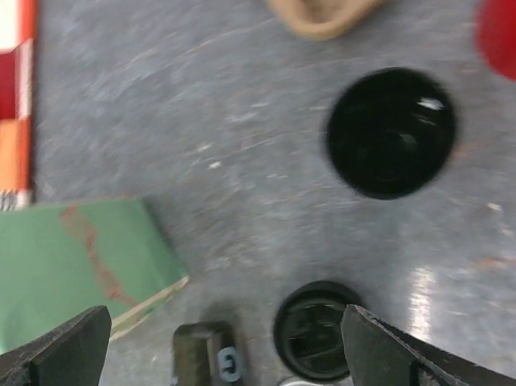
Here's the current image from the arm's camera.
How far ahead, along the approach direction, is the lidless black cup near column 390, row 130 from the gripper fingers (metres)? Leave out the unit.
0.23

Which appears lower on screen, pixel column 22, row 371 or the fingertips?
Pixel column 22, row 371

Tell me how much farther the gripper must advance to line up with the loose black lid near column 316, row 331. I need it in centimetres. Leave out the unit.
11

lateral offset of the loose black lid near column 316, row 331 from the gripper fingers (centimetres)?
right: 8

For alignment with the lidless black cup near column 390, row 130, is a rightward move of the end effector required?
Yes

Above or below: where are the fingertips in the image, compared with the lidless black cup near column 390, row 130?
Below

